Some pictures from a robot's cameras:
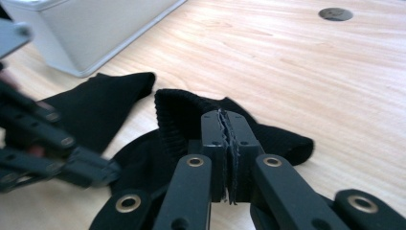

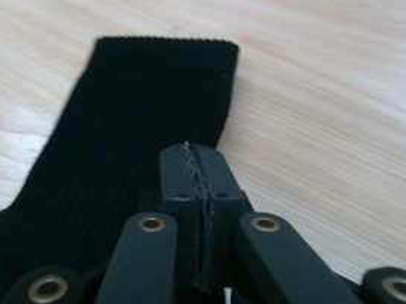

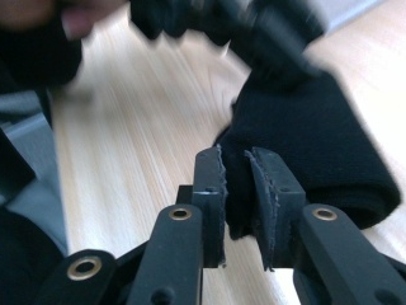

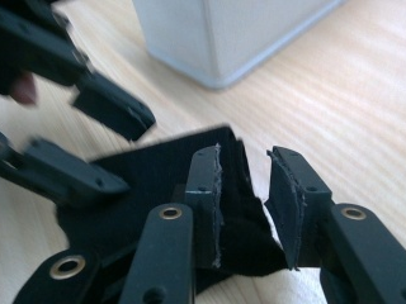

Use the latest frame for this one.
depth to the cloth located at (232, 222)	0.087 m
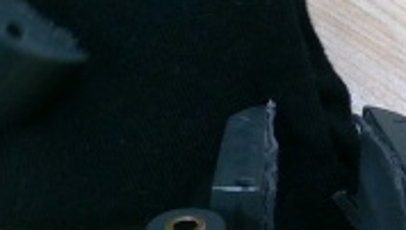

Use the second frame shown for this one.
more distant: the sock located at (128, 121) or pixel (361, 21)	pixel (361, 21)
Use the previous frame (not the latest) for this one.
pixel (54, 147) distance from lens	0.107 m
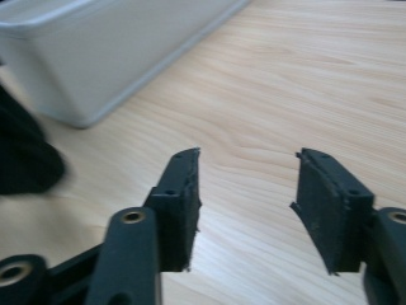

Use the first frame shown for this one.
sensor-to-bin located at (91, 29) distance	0.282 m
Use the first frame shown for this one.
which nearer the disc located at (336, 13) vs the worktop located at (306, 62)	the worktop
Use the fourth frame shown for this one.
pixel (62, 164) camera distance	0.106 m
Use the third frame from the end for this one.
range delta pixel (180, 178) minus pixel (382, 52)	-0.097 m
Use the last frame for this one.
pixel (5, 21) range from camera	0.300 m
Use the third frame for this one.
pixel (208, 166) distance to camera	0.090 m
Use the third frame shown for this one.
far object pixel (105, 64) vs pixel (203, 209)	pixel (105, 64)
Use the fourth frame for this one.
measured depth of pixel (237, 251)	0.084 m
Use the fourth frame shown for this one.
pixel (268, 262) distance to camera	0.087 m
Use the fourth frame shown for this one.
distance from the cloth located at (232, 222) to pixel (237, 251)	0.009 m
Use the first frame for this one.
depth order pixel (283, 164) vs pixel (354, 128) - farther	pixel (354, 128)
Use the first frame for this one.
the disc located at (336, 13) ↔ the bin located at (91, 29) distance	0.378 m
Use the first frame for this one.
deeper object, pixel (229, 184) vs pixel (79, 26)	pixel (79, 26)
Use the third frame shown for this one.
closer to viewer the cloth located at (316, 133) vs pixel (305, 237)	pixel (305, 237)
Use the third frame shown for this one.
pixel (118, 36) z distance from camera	0.281 m
